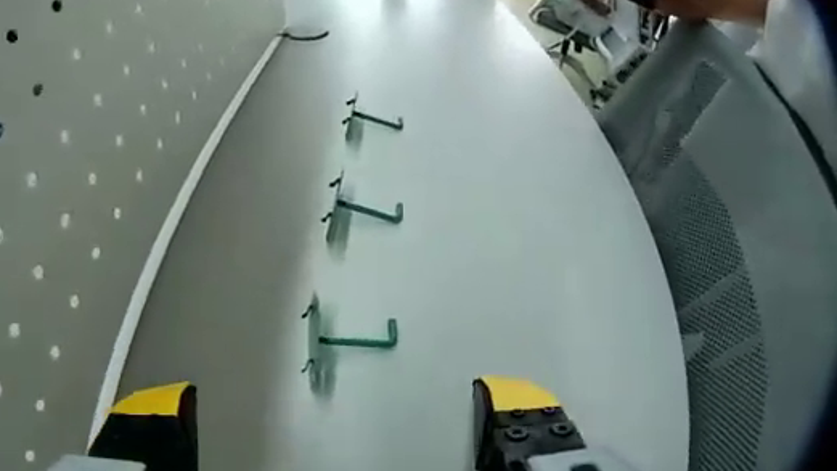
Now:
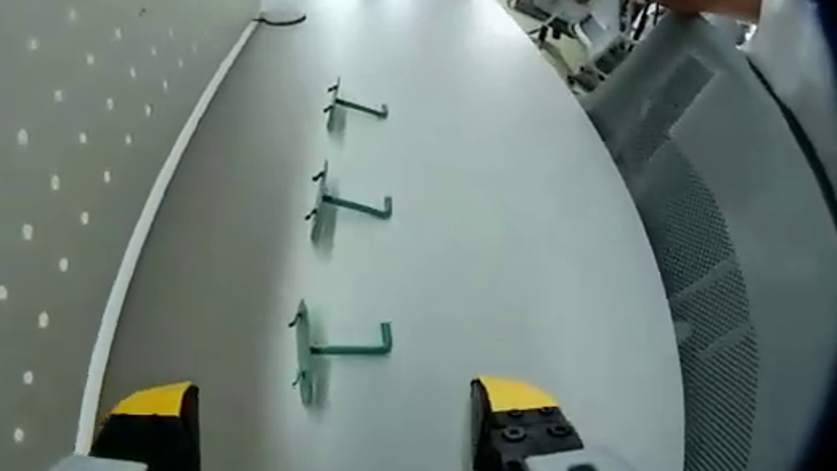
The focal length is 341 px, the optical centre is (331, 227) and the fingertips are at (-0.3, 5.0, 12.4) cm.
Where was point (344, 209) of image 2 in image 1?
[358, 214]
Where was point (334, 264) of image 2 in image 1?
[347, 265]
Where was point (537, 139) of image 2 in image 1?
[548, 150]
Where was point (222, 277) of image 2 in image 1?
[241, 274]
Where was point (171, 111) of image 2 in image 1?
[199, 120]
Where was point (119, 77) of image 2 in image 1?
[151, 87]
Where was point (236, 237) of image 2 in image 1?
[256, 238]
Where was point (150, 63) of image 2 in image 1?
[180, 75]
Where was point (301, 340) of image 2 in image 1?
[312, 330]
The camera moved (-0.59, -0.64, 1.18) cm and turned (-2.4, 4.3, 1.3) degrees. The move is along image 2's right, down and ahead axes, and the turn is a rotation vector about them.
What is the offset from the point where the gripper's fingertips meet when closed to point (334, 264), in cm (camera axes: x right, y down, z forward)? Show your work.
Same point in image 1: (347, 265)
Lens distortion: small
With the camera's turn undone = (347, 265) rotated by (2.4, -4.3, -1.3) degrees = (322, 250)
Shift in y = 250 - 264 = -14 px
Pixels from centre = 250 - 227 = 23 px
Depth = (focal length * move down - pixels from centre * move ahead) / shift = (341 * (-0.64) - 23 * 1.18) / (-14) = (-218.24 - 27.14) / (-14) = -245.38 / (-14) = 17.5 cm
Right of the camera = (x - centre x) * depth / focal length = (334 - 331) * 17.5 / 341 = 0.2 cm
Down from the camera = (y - centre y) * depth / focal length = (264 - 227) * 17.5 / 341 = 1.9 cm
Offset = (right, down, depth) - fingertips = (0.2, 1.9, 17.5) - (-0.3, 5.0, 12.4) = (0.5, -3.1, 5.1) cm
Is that point where the fingertips would close? no
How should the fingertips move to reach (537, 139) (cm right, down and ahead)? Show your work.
Same point in image 1: (548, 150)
Lens distortion: too large to triangulate
Depth by eye: about 22.8 cm
Right of the camera: about 16.4 cm
Down from the camera: about -7.1 cm
Offset = (right, down, depth) - fingertips = (16.4, -7.1, 22.8) - (-0.3, 5.0, 12.4) = (16.7, -12.1, 10.4) cm
Is that point where the fingertips would close? no
